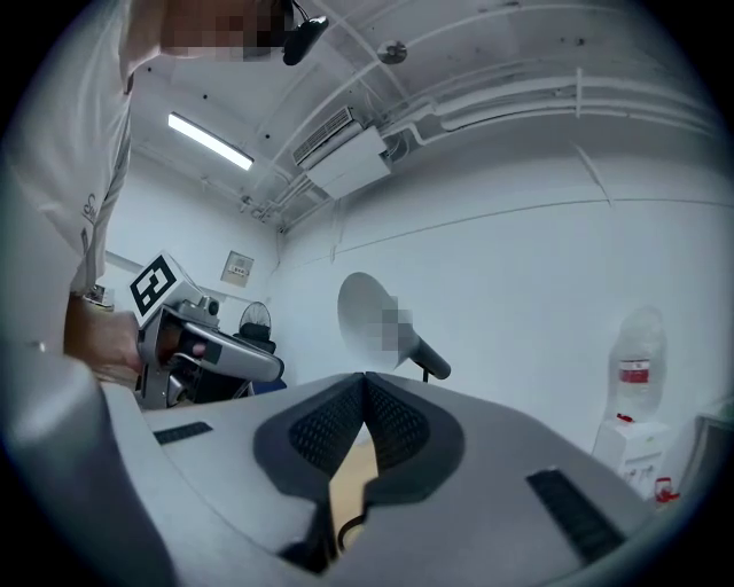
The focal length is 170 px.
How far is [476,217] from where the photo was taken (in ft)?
3.65

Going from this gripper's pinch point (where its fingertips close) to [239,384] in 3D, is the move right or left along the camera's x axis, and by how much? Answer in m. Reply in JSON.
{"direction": "left", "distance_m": 0.134}

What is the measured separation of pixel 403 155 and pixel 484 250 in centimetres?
142.5

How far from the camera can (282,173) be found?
207.8 cm

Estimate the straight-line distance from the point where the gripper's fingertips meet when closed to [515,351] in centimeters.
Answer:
107.9

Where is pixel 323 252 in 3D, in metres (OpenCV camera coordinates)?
(-0.572, -0.476, 2.182)

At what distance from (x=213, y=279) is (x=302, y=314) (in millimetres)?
1746

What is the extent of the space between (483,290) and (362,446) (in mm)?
1056

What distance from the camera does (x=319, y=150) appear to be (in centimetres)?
145.4

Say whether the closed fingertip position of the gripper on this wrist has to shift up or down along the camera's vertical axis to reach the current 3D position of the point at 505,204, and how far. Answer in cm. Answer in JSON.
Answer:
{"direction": "up", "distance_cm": 66.9}

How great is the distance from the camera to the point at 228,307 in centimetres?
244.1

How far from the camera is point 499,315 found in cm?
86.4

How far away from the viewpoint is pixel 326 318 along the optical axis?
176.5 cm

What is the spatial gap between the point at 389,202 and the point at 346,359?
5.354 feet

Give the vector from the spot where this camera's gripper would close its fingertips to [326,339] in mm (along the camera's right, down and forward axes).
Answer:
(-409, 452, 1557)

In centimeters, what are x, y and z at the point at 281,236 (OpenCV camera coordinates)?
(-175.7, -107.2, 322.8)

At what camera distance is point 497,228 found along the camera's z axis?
3.268ft

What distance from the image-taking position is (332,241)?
2149 millimetres

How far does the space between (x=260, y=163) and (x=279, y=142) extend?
1.409ft

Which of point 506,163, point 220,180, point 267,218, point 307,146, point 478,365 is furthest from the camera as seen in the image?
point 267,218

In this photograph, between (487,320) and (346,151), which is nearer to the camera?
(487,320)

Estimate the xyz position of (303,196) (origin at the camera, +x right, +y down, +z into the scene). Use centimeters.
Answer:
(-103.7, -149.0, 249.1)

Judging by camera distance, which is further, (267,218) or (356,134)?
(267,218)

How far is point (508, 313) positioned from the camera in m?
0.83

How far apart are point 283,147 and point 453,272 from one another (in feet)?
7.01

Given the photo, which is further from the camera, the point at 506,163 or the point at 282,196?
the point at 282,196

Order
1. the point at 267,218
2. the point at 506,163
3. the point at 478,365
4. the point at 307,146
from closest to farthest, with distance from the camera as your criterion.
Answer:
the point at 478,365
the point at 506,163
the point at 307,146
the point at 267,218
